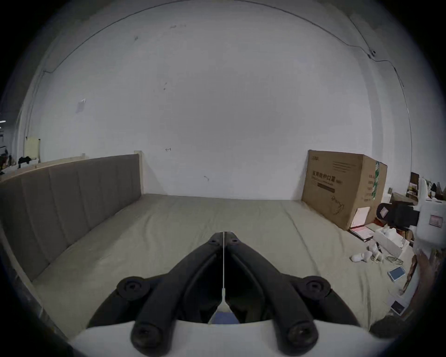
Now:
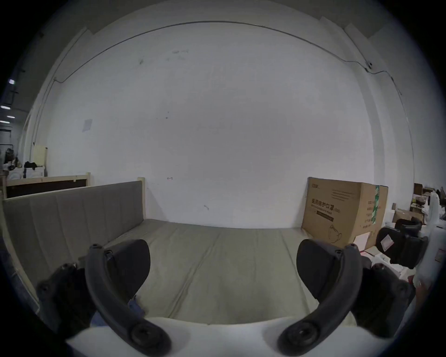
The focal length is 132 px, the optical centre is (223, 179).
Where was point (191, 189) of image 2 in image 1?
[190, 160]
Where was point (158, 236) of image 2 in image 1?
[157, 209]
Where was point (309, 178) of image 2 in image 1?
[309, 151]
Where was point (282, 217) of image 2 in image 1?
[282, 189]
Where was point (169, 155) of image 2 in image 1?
[167, 126]
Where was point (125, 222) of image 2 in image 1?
[123, 197]
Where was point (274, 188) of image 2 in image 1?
[275, 159]
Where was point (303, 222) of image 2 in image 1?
[303, 195]
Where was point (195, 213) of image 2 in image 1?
[195, 184]
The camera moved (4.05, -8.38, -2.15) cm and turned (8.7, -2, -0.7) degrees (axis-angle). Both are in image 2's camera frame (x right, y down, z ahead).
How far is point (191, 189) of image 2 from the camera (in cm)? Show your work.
In image 1: (190, 160)
Lens distortion: small
With the camera's turn undone = (190, 160) rotated by (-8.7, 2, 0.7) degrees = (195, 180)
Disparity in y = 180 - 189 = -9 px, too small to triangulate
Depth ≈ 109.5 cm
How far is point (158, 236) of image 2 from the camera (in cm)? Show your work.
In image 1: (157, 209)
Lens distortion: too large to triangulate
Depth ≈ 79.9 cm
